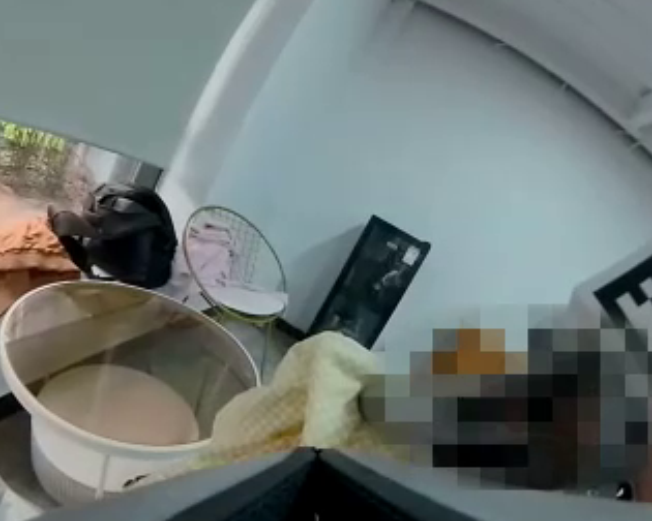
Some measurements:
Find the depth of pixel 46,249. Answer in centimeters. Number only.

66.5

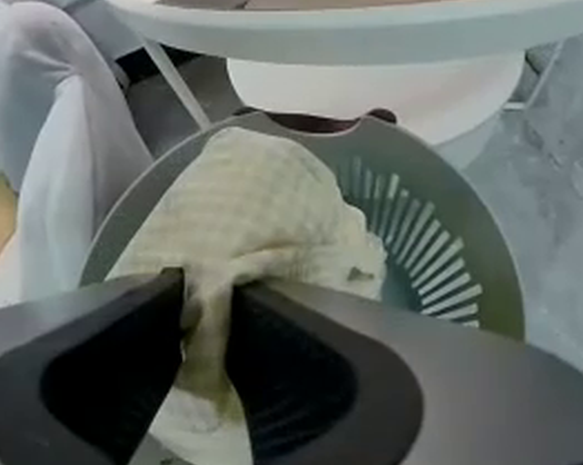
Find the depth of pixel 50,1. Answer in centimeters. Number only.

45.2

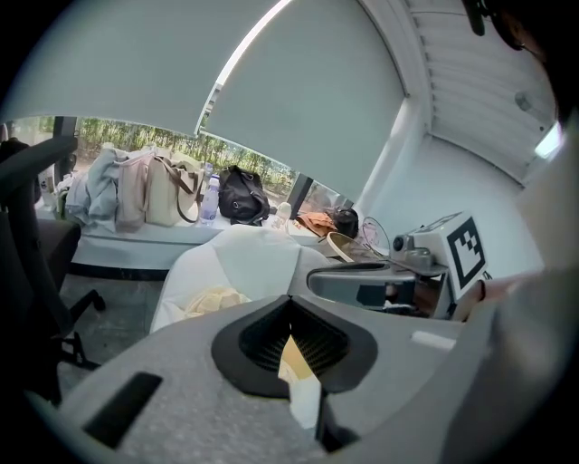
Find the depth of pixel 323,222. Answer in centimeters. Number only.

123.8

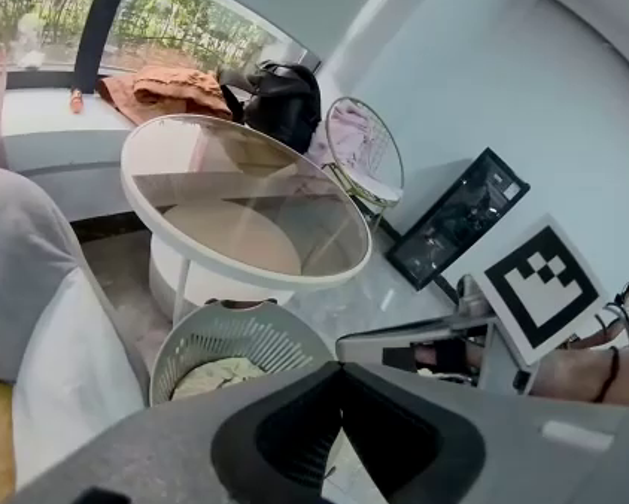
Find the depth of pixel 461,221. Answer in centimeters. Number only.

137.1

